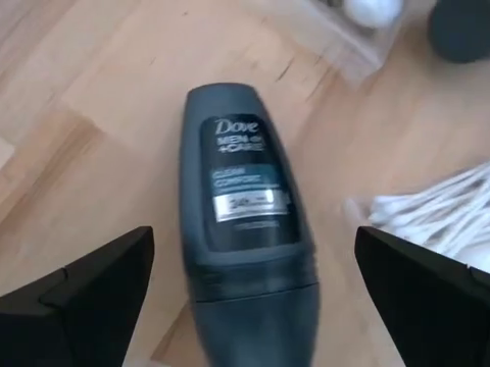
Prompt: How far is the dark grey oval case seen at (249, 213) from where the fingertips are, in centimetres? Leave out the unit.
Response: 1.1

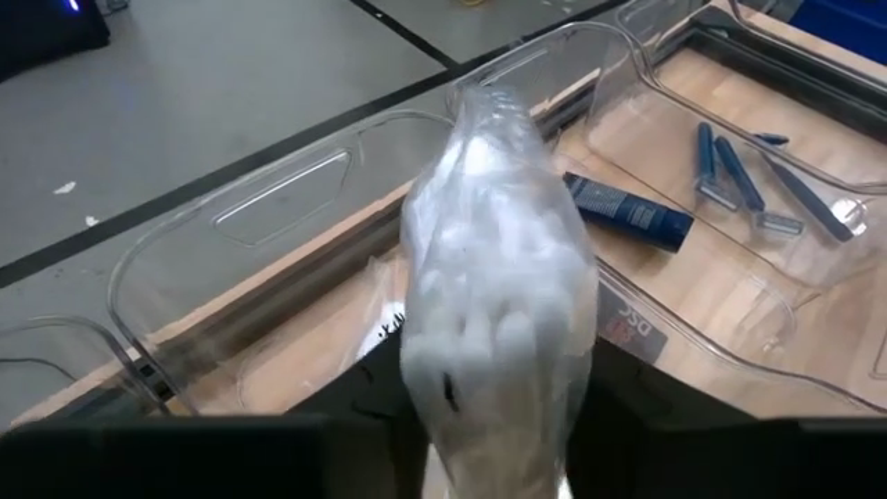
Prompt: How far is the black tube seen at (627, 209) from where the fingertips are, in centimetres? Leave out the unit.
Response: 25.1

